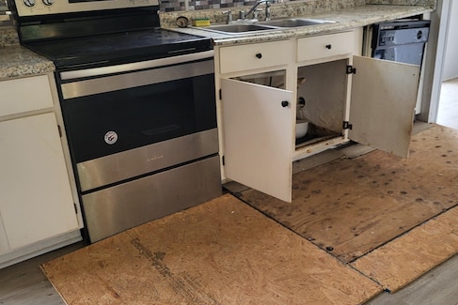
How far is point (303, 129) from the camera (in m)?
3.24
